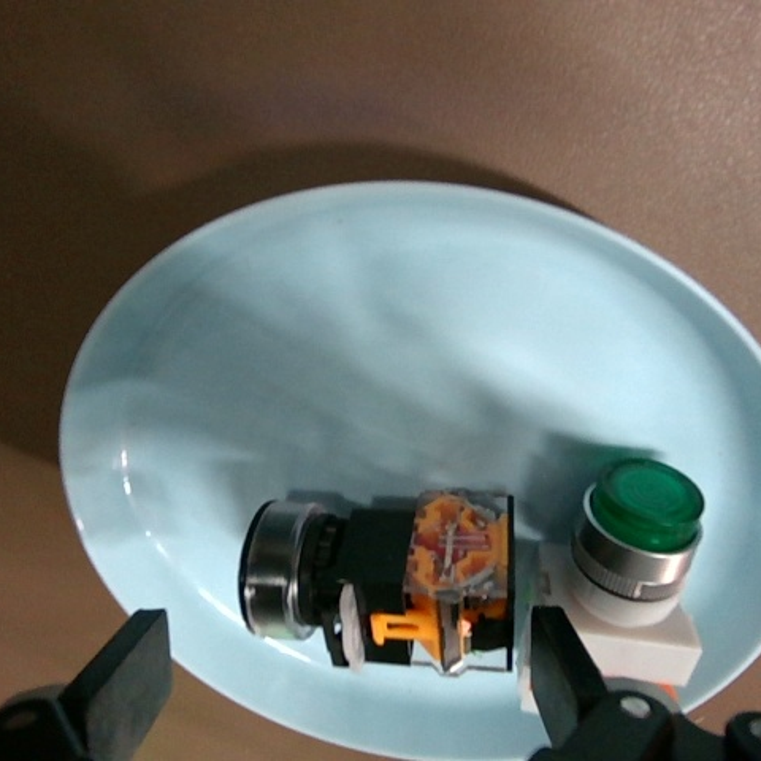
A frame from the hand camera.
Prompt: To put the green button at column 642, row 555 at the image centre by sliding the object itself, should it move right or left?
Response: left

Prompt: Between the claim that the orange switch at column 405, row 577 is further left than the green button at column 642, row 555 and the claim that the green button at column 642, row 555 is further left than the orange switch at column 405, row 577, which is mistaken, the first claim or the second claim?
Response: the second claim

